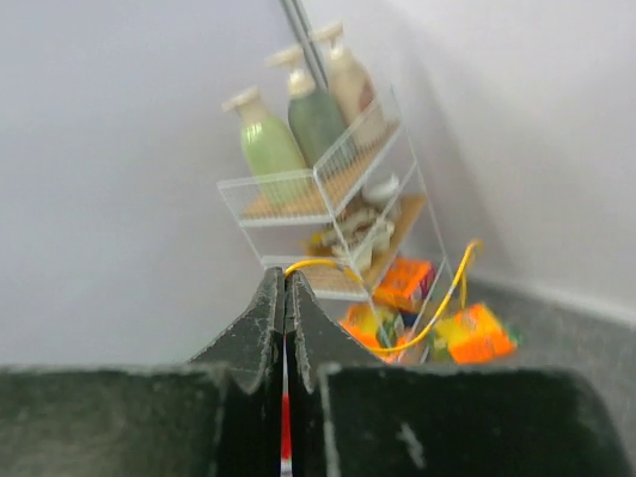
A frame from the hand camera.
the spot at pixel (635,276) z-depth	80 cm.
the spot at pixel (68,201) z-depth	76 cm.
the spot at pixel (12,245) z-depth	72 cm.
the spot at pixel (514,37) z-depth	70 cm.
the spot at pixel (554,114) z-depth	73 cm.
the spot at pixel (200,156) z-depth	90 cm.
